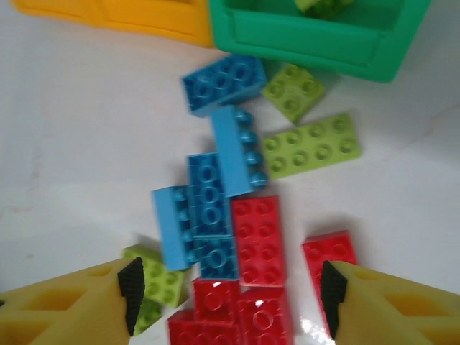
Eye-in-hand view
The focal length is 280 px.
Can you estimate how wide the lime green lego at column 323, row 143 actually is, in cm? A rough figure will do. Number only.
3
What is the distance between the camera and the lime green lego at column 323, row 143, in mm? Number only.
196
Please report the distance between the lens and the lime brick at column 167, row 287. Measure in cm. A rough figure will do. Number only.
23
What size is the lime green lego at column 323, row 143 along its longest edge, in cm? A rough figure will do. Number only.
6
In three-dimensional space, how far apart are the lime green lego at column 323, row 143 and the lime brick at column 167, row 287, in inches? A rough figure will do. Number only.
7
